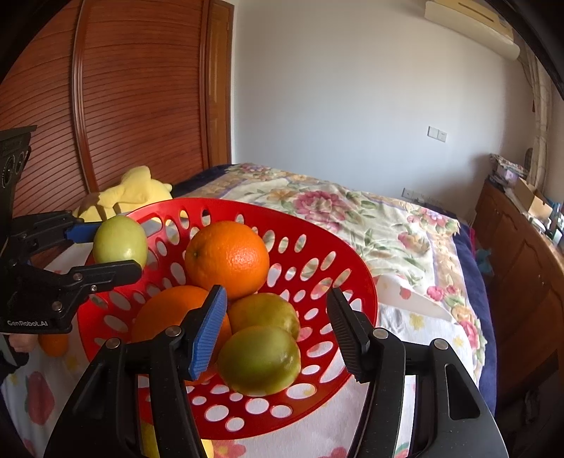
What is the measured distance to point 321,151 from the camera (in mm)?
1829

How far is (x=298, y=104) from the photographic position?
5.479 feet

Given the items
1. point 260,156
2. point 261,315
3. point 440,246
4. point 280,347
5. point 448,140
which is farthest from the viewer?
point 260,156

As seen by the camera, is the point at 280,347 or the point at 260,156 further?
the point at 260,156

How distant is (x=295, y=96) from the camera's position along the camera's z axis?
1.63 meters

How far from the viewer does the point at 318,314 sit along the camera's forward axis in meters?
0.18

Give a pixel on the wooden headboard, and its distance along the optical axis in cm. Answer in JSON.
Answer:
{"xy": [123, 105], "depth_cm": 59.3}

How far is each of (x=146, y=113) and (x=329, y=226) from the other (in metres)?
0.93

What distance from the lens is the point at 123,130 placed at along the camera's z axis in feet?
2.13

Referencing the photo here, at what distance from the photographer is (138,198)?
573 millimetres

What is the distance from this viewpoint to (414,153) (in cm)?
143.1

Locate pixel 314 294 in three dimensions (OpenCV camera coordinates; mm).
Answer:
(36, 58, 199)

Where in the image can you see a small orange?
(53,344)

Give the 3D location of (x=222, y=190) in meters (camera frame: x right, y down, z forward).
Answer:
(-0.257, -0.202, 1.003)

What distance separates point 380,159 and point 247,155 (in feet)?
4.37

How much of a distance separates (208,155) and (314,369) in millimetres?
1260

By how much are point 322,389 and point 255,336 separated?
0.05 m

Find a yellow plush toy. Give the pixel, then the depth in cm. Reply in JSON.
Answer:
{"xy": [130, 194], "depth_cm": 55.8}

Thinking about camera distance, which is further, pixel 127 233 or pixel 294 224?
pixel 294 224

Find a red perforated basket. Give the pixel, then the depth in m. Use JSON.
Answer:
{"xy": [338, 267], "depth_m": 0.183}

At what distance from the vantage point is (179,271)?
23.8 centimetres
